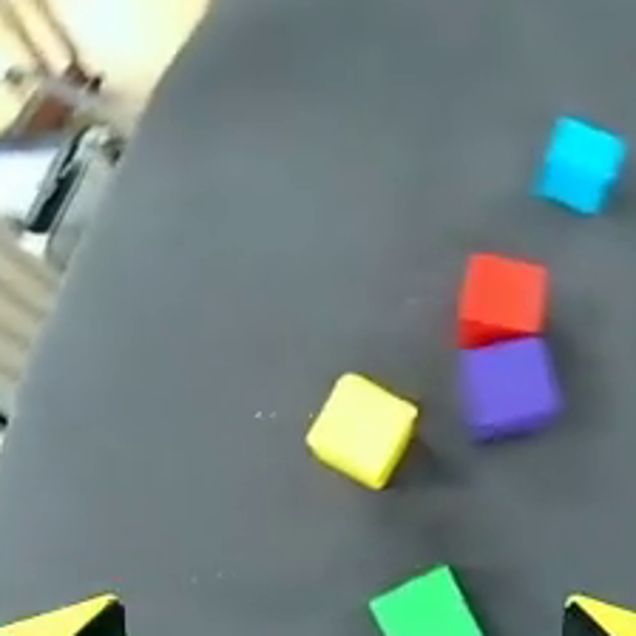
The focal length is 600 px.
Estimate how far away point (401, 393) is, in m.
0.254
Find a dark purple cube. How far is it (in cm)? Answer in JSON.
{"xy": [506, 376], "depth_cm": 22.1}
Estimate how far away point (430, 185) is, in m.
0.283
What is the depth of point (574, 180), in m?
0.256
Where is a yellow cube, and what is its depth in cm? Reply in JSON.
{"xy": [362, 430], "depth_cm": 21.8}
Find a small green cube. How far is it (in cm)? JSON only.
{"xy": [424, 617], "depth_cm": 19.8}
